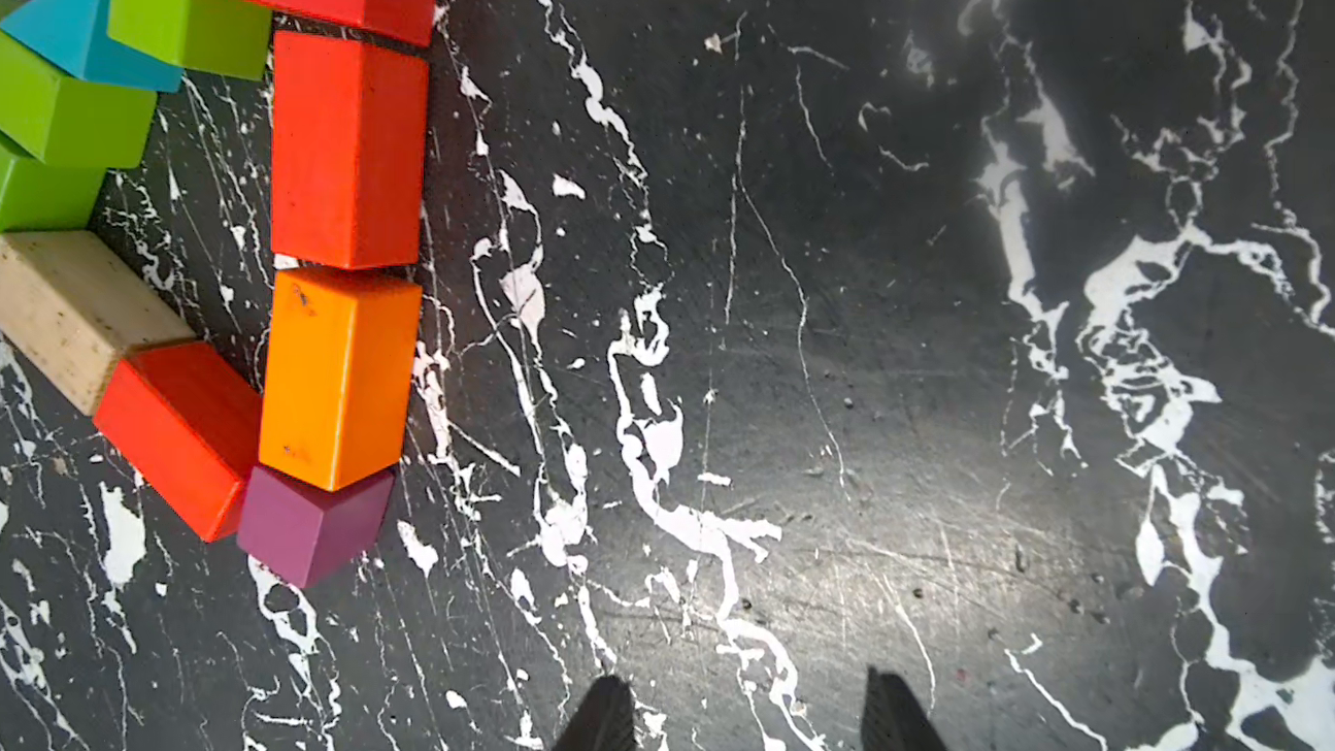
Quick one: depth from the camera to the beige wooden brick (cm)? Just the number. 23.1
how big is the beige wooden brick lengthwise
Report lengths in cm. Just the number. 5.9
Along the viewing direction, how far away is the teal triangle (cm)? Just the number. 21.1
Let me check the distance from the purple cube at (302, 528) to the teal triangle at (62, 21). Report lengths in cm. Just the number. 16.2
